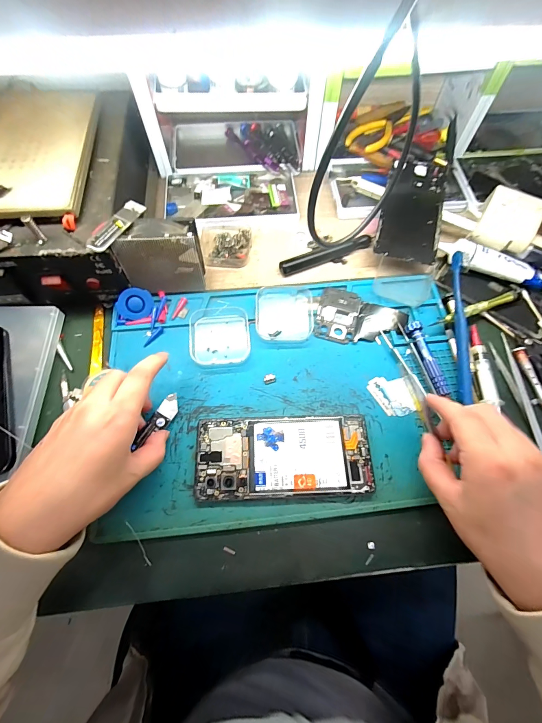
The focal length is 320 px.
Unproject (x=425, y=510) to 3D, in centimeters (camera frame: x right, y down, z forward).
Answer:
(13.9, 13.4, 28.7)

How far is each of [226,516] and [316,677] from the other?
0.736 feet

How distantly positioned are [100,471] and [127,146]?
0.36 meters

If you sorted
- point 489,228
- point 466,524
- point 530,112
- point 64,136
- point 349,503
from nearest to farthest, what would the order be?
1. point 466,524
2. point 349,503
3. point 64,136
4. point 489,228
5. point 530,112

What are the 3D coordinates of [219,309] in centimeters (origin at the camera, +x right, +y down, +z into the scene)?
(-6.0, -6.0, 36.9)

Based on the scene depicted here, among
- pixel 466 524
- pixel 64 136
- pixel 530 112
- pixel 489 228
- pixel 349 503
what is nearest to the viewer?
pixel 466 524

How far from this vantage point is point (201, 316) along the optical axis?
361mm

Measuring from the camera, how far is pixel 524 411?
1.052ft

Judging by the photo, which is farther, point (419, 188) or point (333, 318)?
point (419, 188)

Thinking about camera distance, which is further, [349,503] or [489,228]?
[489,228]

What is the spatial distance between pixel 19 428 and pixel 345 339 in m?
0.33

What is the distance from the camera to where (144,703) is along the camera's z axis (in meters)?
0.32

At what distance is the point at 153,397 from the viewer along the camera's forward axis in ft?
1.07

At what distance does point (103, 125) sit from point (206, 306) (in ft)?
0.76

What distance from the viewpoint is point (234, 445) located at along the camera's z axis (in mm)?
301

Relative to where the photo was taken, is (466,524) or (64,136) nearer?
(466,524)

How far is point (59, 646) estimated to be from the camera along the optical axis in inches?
31.28

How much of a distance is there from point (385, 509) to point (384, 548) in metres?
0.03

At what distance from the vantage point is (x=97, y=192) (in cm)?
31.9

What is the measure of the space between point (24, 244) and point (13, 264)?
22mm

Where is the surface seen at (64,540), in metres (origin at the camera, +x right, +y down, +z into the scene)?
(-0.133, 0.115, 0.205)

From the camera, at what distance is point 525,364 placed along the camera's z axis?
34.0 cm

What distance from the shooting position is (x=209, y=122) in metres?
0.48
